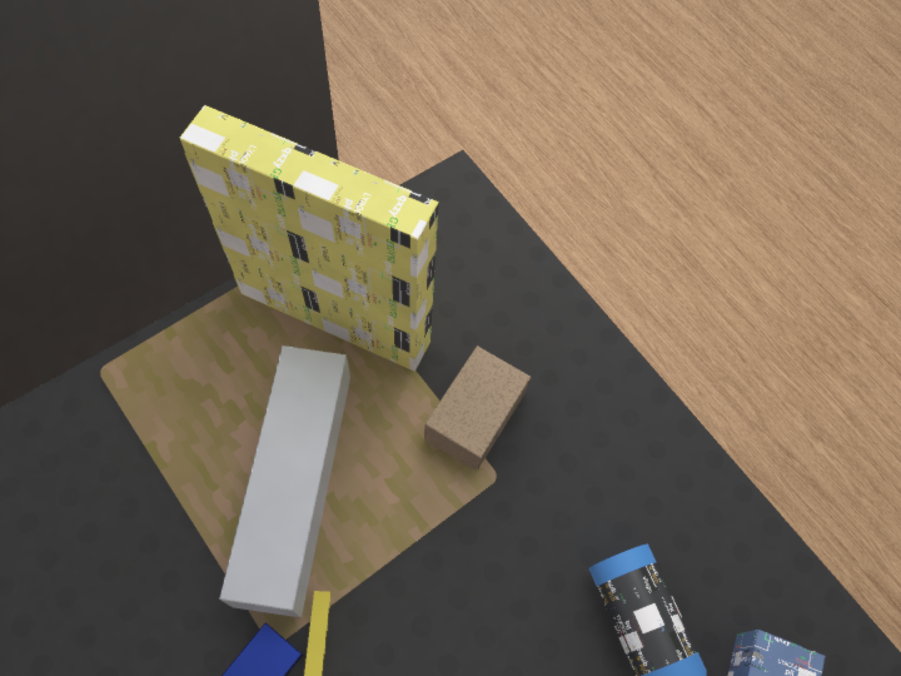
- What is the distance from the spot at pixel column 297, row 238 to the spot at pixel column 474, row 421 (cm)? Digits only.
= 21
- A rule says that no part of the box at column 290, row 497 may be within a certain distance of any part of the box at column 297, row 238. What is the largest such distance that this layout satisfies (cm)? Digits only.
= 3
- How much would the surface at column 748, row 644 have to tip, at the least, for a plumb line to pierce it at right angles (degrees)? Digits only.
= 89
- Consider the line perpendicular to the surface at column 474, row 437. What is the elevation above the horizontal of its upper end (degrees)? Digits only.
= 90
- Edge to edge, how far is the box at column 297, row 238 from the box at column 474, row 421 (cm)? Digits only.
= 4
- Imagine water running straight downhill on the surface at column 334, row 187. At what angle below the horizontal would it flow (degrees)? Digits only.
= 0
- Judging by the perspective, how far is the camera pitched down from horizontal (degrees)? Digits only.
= 65
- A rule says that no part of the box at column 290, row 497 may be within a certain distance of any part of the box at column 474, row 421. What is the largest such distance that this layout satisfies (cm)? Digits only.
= 7
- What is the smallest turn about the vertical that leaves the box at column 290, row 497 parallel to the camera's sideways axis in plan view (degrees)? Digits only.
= 82
